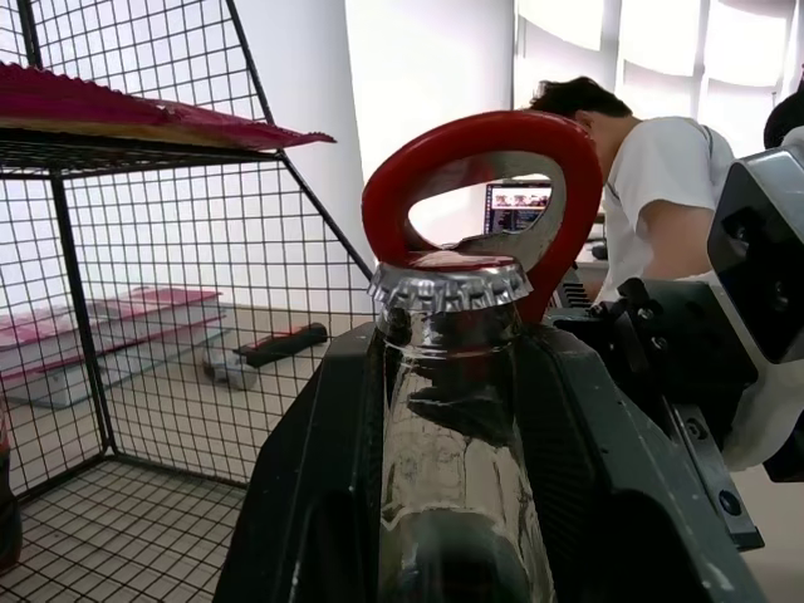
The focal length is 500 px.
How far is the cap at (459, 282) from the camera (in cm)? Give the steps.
Actual size ~ 2.5 cm
Edges: (371, 282), (528, 282)
Size in the image = 528 - 371 = 157 px
Distance from the camera = focal length * actual size / size in the image = 500 * 2.5 / 157 = 8.0 cm
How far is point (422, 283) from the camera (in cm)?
7.6
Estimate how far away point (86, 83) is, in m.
0.129
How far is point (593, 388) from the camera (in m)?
0.070
